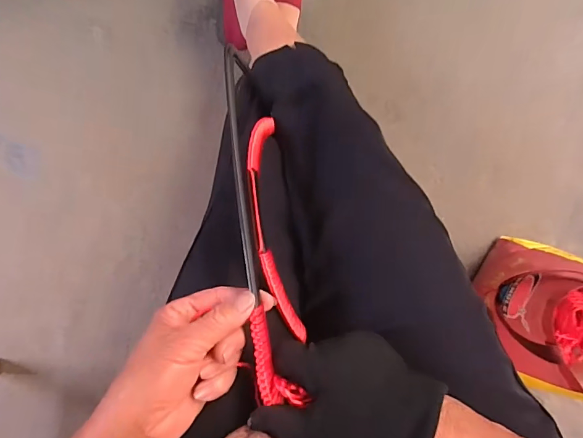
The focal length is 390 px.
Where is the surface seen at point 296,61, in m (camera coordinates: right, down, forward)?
(0.006, -0.198, 0.488)

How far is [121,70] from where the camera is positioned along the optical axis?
2.649 feet

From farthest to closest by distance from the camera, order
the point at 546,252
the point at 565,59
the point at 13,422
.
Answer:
the point at 565,59 → the point at 13,422 → the point at 546,252

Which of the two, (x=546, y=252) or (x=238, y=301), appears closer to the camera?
(x=238, y=301)

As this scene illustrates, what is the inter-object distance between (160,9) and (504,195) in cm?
83.1

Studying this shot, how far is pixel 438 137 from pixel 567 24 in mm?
380

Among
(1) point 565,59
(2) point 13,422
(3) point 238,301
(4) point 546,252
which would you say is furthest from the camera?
(1) point 565,59

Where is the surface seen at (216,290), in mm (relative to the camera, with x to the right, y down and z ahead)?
(-61, 58, 317)

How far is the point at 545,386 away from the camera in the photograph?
1.736 feet

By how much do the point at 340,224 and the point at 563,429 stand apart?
723 millimetres

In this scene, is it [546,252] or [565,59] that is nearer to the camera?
[546,252]

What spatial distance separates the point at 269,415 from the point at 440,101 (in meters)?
0.715

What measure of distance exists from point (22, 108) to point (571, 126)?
1173 mm

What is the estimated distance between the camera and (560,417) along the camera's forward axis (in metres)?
0.762

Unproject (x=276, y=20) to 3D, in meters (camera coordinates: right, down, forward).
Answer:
(-0.024, -0.311, 0.607)

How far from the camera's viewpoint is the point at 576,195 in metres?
0.842

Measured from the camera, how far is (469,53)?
0.778 metres

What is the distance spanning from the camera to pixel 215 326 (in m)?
0.275

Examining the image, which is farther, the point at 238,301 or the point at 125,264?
the point at 125,264

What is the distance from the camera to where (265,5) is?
60.2 cm

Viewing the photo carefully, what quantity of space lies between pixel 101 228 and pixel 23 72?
36.0 centimetres

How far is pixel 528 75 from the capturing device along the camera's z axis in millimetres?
842

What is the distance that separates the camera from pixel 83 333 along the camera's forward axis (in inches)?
30.32
